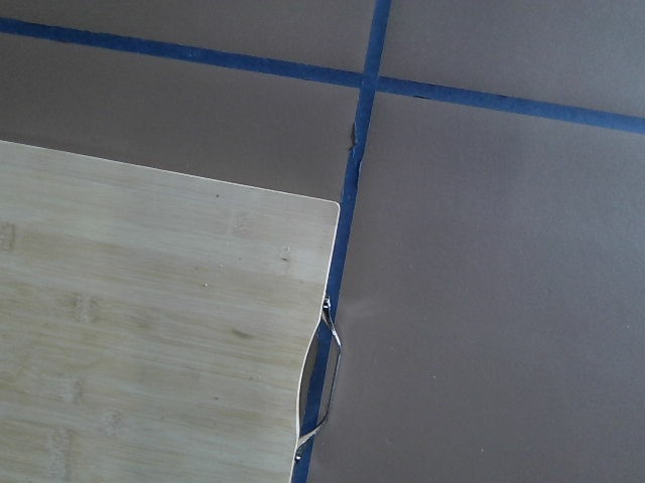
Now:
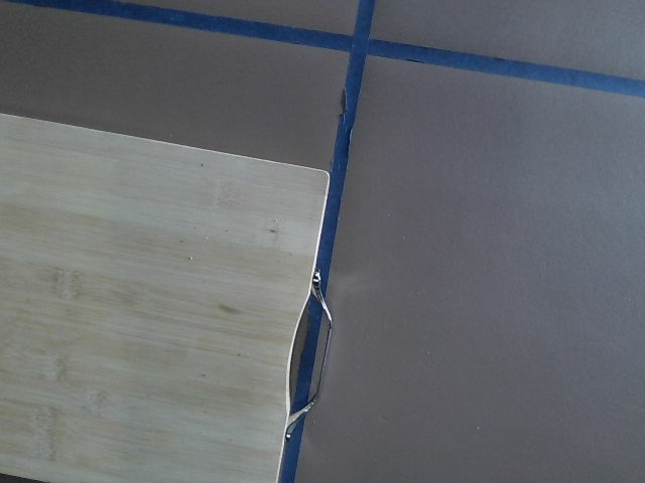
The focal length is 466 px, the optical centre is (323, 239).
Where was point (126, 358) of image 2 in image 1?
[141, 381]
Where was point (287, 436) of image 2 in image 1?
[297, 457]
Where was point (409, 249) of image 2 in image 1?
[416, 276]
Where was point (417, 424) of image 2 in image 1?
[423, 446]
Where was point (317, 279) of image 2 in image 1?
[327, 305]
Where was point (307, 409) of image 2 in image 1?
[316, 431]
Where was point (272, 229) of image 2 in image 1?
[284, 258]
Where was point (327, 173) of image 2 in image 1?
[337, 204]
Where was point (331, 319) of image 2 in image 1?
[340, 344]
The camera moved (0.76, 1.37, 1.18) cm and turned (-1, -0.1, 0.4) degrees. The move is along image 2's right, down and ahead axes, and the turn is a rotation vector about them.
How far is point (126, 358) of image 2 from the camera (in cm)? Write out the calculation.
Same point in image 1: (141, 381)
Lens distortion: small
Without the rotation = (141, 381) rotated by (1, 0.1, -0.4) degrees = (144, 373)
Disparity in x = 144 − 126 = 18 px
Pixels from centre = 144 − 323 = -179 px
Depth = (focal length × move right − pixels from centre × move ahead) / disparity = (466 × 0.76 − (-179) × 1.18) / 18 = (354.16 − (-211.22)) / 18 = 565.38 / 18 = 31.4 cm
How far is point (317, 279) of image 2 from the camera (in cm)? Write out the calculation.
Same point in image 1: (327, 305)
Lens distortion: small
Without the rotation = (327, 305) rotated by (1, 0.1, -0.4) degrees = (328, 297)
Disparity in y = 297 − 279 = 18 px
Pixels from centre = 297 − 239 = 58 px
Depth = (focal length × move down − pixels from centre × move ahead) / disparity = (466 × 1.37 − 58 × 1.18) / 18 = (638.42 − 68.44) / 18 = 569.98 / 18 = 31.7 cm
